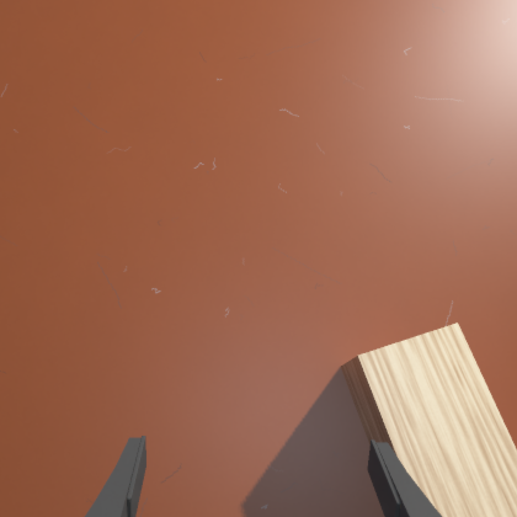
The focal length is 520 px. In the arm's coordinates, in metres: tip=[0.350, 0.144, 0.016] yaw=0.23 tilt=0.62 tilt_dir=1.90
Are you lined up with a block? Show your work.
Block: pixel (448, 435)
Spot straight below the gripper: (257, 442)
Error right in the image: about 0.055 m
Error up in the image: about 0.004 m
Image right, in the arm's axes = (cos(yaw), sin(yaw)) = (cos(0.23), sin(0.23)) = (0.974, 0.228)
Image up, in the arm's axes = (-sin(yaw), cos(yaw)) = (-0.228, 0.974)
Move = error right * image right + error up * image up = 0.055 * (0.974, 0.228) + 0.004 * (-0.228, 0.974) = (0.053, 0.016) m
Goal = tip + move = (0.350, 0.144) + (0.053, 0.016) = (0.403, 0.160) m
Distance to move = sqrt(0.053^2 + 0.016^2) = 0.055 m
Lined up (within 0.02 m)? 0.055 >= 0.02, so no
